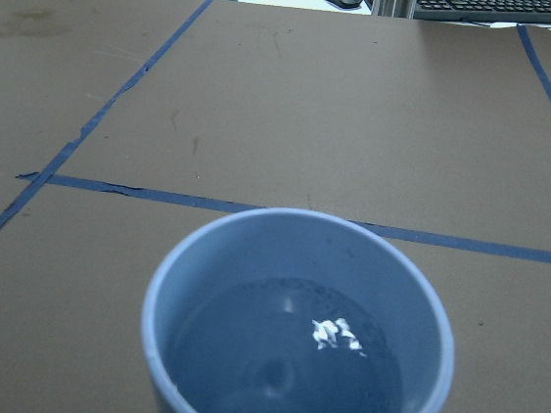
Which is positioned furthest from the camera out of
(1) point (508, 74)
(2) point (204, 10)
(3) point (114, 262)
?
(2) point (204, 10)

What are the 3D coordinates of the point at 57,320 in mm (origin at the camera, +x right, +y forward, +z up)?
(-113, 232, -59)

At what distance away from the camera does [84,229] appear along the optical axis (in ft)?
0.924

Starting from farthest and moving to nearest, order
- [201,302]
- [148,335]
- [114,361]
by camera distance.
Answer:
[114,361] > [201,302] > [148,335]

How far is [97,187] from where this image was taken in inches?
12.32

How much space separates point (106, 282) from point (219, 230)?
0.137 metres

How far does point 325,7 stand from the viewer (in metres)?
0.897

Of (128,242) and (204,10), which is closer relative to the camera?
(128,242)

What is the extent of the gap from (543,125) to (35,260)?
1.357ft

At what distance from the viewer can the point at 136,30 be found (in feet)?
1.715

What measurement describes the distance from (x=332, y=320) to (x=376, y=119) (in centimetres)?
25.8

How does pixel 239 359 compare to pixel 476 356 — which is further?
pixel 476 356

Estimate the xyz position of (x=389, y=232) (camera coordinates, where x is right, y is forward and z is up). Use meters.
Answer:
(0.073, 0.292, -0.017)

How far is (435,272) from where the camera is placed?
0.883 ft

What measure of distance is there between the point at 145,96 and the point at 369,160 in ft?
0.691

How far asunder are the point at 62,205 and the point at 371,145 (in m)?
0.234

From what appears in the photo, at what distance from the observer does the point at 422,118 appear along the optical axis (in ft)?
1.315

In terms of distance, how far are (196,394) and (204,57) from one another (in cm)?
38.4

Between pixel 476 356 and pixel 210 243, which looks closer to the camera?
pixel 210 243

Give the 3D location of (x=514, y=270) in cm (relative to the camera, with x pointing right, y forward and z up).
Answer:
(14.3, 27.3, -3.8)

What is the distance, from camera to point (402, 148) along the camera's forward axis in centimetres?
36.5

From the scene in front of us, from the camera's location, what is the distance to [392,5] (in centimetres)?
60.3

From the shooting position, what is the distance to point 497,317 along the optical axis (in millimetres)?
247
